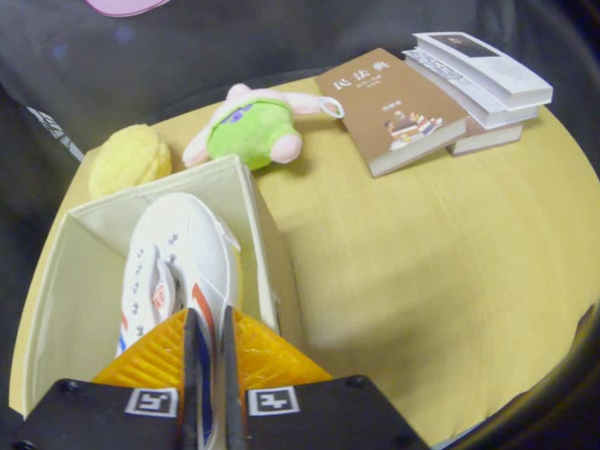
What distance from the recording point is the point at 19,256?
0.475 metres

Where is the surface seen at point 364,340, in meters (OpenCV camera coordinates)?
(0.078, 0.140, 0.283)

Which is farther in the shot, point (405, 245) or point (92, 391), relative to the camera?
point (405, 245)

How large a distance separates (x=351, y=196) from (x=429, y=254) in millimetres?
137

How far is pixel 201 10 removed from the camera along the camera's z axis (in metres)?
0.466

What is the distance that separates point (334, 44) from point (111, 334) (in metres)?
0.846

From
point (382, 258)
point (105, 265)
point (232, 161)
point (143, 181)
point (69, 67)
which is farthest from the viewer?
point (69, 67)

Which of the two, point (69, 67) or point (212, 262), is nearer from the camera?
point (212, 262)

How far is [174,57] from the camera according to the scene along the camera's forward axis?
0.556m

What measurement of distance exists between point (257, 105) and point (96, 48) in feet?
1.804

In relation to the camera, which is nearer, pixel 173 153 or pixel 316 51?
pixel 173 153

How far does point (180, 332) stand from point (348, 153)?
382mm

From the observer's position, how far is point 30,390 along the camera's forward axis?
112 millimetres

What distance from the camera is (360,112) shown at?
41.4cm

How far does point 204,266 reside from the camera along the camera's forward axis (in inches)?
6.00

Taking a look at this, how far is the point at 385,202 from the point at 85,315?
0.380m

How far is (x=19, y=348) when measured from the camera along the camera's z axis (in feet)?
0.973

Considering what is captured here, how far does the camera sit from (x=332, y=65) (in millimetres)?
683

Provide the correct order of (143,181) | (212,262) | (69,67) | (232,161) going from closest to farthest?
(212,262) < (232,161) < (143,181) < (69,67)

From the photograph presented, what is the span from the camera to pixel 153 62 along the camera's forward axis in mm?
546

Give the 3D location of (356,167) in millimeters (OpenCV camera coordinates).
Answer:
(86, -92, 407)

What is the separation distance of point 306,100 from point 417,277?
1.062 feet

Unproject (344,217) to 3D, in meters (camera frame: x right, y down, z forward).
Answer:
(0.058, -0.010, 0.369)
